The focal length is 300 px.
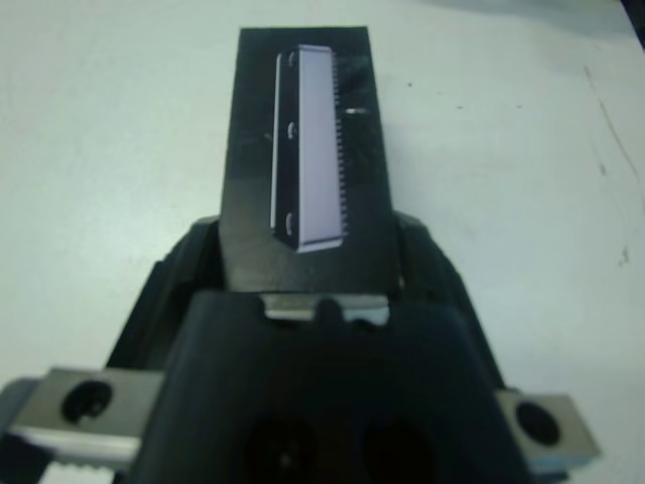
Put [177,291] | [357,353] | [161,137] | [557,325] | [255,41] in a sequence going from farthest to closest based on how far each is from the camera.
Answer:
[161,137] → [557,325] → [255,41] → [177,291] → [357,353]

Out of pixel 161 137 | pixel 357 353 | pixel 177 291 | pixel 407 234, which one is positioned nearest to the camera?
pixel 357 353

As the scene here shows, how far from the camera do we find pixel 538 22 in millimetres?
193

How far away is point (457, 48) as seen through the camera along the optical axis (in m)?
0.184

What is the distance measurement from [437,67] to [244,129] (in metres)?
0.144

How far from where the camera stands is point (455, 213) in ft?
0.501

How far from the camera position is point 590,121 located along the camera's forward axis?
0.562ft

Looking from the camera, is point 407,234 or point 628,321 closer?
point 407,234

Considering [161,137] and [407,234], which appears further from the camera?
[161,137]

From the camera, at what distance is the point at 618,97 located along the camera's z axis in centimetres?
17.8

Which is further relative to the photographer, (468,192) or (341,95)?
(468,192)

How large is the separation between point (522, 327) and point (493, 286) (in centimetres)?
2.2

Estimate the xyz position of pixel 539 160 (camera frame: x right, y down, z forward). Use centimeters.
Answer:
(12.9, -4.6, 16.3)

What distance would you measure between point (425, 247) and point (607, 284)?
12.8cm

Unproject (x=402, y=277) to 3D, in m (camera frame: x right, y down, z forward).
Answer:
(0.028, 0.010, 0.085)

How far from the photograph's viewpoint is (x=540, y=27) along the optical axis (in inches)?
7.55

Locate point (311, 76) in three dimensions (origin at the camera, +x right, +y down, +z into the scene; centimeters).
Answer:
(0.3, -6.1, 10.9)

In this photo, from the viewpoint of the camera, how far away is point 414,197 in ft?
0.505

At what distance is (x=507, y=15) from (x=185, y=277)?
0.259 metres

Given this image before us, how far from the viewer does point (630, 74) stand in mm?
184

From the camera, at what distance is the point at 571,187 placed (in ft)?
0.520

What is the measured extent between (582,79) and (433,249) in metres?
0.195

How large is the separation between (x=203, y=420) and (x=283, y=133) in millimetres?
87
